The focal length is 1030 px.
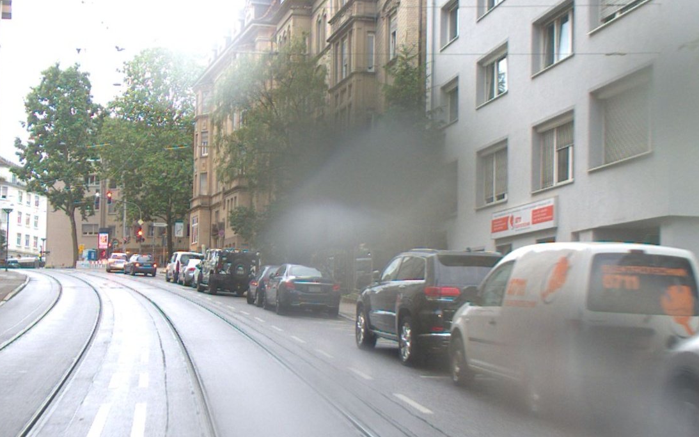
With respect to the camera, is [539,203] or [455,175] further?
[455,175]

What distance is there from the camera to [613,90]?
2535 cm

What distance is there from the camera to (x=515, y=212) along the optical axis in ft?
103

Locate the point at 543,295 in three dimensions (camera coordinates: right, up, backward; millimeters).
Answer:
(2093, -794, -11376)

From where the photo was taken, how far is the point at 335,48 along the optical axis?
51.2 metres

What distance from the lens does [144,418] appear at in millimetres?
10315

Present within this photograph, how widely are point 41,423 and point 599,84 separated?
18.7 metres

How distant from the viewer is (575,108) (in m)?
28.0

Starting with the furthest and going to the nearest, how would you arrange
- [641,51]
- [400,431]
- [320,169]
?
[320,169], [641,51], [400,431]

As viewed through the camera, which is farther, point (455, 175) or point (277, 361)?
point (455, 175)

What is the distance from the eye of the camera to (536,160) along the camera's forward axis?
30.6 m

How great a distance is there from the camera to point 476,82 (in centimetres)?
3541

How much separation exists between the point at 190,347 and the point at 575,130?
13735 mm

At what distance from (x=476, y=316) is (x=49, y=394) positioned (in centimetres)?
541

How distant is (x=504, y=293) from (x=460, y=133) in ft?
79.3

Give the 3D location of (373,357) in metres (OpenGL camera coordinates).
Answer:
(0.41, -2.22, -17.36)

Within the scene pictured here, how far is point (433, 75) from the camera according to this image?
39795mm

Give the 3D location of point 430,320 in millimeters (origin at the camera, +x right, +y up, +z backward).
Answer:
(1198, -1449, -15468)

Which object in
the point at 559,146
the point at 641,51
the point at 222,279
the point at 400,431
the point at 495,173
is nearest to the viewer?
the point at 400,431

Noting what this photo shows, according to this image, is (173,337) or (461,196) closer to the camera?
(173,337)

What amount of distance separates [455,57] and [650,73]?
14.5 m

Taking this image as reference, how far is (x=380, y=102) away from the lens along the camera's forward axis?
1850 inches

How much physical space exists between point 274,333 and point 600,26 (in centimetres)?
1112
